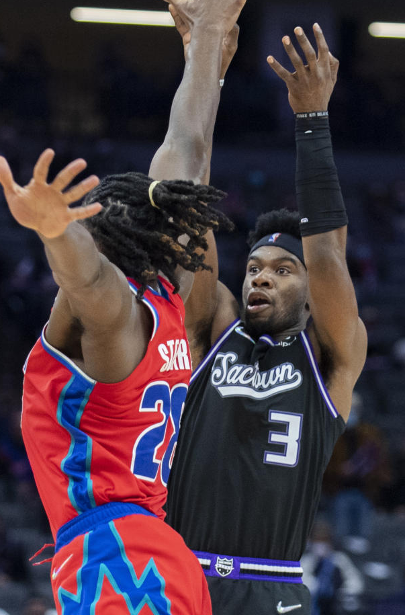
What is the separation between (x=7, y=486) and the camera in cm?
2648

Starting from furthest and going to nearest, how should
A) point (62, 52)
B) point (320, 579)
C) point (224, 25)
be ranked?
point (62, 52) > point (320, 579) > point (224, 25)

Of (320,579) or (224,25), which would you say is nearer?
(224,25)

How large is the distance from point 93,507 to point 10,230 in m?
28.4

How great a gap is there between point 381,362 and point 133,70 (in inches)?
390

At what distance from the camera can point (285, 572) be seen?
866cm

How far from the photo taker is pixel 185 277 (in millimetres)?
7959

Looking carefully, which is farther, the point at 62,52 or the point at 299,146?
the point at 62,52

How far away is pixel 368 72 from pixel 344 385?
36777 mm

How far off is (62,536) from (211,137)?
1.81m

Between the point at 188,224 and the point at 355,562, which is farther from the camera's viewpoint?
the point at 355,562

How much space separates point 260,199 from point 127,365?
30.3 m

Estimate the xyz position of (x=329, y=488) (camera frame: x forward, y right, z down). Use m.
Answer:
(27.31, 1.27, 1.82)

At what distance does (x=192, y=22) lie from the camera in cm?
878

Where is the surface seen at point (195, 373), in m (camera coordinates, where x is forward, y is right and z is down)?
(9.22, -0.03, 0.22)

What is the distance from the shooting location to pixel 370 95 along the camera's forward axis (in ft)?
138

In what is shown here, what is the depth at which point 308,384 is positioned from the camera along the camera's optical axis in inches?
353

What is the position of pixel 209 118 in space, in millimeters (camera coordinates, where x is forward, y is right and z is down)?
(8417, 23, -583)

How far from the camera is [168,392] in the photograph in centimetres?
725

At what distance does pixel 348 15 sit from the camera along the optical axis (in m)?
43.7

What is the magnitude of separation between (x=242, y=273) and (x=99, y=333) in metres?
17.6

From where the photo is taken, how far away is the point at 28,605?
2160 centimetres

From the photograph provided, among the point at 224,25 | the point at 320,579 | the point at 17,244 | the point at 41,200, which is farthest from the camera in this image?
the point at 17,244
